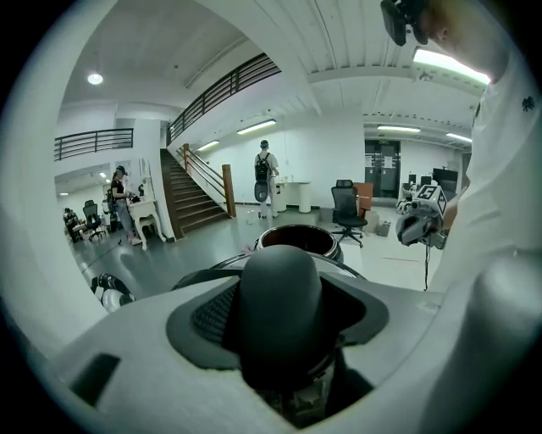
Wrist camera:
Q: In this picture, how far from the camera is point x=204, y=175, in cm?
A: That's 347.7 centimetres.
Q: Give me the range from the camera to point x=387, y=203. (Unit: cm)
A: Maybe 405.7 centimetres.
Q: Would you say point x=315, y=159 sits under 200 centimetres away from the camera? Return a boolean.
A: False
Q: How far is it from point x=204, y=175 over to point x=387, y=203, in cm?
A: Best guess: 659.4 centimetres.
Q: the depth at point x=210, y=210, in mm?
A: 2876 millimetres or so.
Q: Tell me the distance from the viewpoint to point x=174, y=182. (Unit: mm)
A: Estimated at 2966 millimetres.
